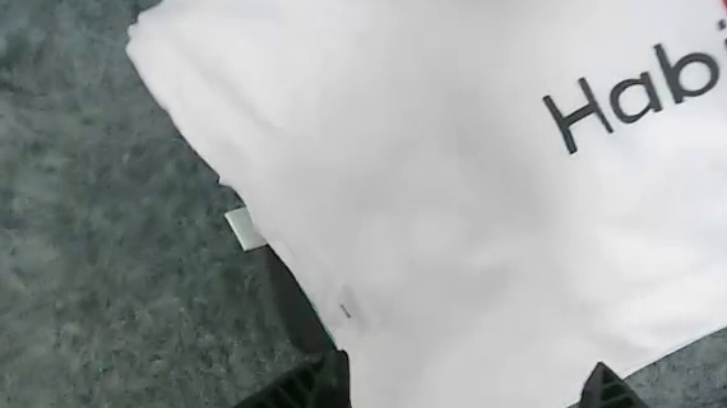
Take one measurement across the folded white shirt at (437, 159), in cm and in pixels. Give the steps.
Physical size ≈ 14.5 cm
Opposite edges: (270, 245), (726, 11)
Size in the image = √((726 - 270)² + (245 - 11)²) = 513 px
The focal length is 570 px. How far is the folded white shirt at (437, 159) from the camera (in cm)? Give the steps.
Depth = focal length · physical size / size in the image = 570 · 14.5 / 513 = 16.1 cm
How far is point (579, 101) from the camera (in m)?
0.167
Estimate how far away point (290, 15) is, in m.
0.157
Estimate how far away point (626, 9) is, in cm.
16.2
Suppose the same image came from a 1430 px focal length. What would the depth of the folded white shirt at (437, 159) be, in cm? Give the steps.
Depth = focal length · physical size / size in the image = 1430 · 14.5 / 513 = 40.4 cm
